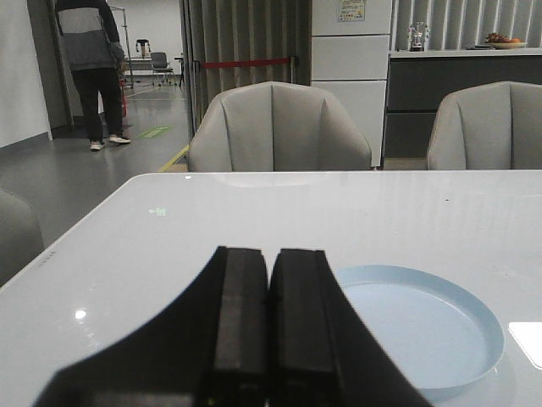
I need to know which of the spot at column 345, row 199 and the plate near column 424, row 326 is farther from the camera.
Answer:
spot at column 345, row 199
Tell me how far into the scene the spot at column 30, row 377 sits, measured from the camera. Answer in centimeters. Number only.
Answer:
35.8
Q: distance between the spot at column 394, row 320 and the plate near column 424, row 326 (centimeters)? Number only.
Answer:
2.9
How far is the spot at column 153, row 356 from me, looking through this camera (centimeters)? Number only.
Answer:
6.9
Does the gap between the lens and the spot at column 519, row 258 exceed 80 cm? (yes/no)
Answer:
No
